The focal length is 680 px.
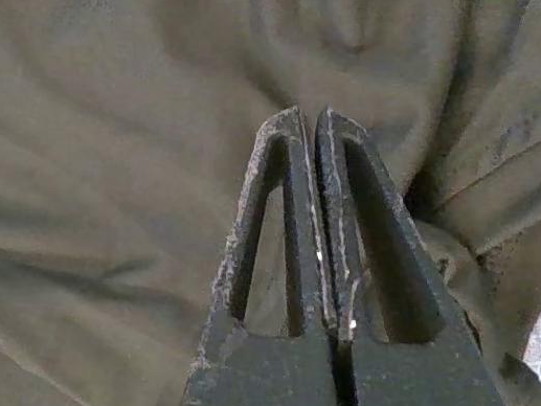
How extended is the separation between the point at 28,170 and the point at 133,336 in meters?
0.07

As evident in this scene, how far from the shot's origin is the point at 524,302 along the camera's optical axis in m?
0.19

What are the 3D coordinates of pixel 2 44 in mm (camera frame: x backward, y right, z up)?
(-212, -86, 51)

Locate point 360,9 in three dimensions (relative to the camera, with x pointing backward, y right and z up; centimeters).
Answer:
(-18.1, 2.4, 5.3)

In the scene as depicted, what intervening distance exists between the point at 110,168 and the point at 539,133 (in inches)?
5.05

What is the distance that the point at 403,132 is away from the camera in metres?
0.18

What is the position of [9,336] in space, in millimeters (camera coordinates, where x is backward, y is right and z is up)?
(-228, -88, -45)

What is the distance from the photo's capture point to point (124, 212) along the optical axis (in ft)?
0.73

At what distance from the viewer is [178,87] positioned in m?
0.20

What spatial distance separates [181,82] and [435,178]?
0.08m

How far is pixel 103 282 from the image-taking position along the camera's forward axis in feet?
0.75

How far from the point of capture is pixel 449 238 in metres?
0.19

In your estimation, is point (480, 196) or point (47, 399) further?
point (47, 399)

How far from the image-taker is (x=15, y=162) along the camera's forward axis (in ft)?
0.74

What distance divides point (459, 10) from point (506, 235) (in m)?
0.06

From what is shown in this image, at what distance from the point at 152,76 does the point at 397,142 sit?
7.6 centimetres

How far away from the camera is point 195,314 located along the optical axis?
0.22 meters

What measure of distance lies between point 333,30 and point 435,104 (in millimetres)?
35

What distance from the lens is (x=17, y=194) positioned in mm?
231
